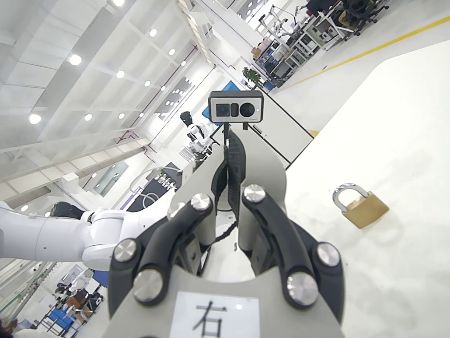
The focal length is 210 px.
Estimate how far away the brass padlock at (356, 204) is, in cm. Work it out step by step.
Actual size: about 4.4 cm
Edge pixels: (345, 217), (369, 191)
Size in pixels = sqrt((369 - 345)^2 + (217 - 191)^2) = 35 px
Distance from the camera = focal length * actual size / size in pixels = 210 * 4.4 / 35 = 26.4 cm
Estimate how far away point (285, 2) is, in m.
5.42
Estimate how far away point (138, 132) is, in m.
6.31
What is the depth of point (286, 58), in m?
5.19
